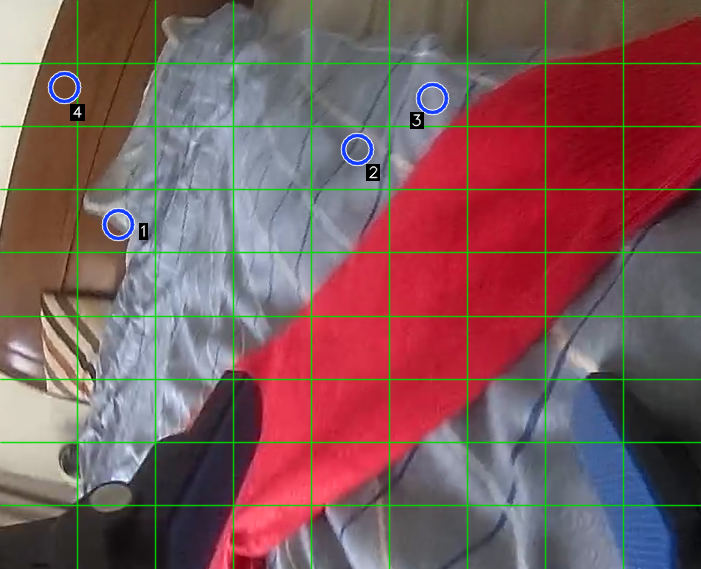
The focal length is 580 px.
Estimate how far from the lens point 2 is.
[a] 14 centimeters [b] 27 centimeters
b
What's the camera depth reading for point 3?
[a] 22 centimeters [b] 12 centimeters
a
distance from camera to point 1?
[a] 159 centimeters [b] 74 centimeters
a
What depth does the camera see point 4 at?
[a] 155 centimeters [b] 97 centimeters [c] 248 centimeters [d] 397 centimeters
a
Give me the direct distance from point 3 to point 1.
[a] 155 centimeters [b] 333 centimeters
a
